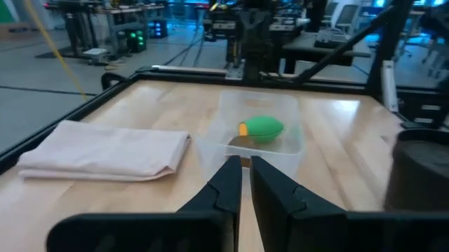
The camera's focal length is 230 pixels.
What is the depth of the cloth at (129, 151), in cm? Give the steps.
True size ≈ 22.3 cm
Edges: (36, 148), (182, 154)
Size in pixels = √((182 − 36)² + (154 − 148)²) = 146 px
Distance = focal length × true size / size in pixels = 230 × 22.3 / 146 = 35.1 cm
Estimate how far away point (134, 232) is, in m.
0.035
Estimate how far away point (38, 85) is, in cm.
272.9
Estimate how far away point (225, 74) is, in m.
0.735
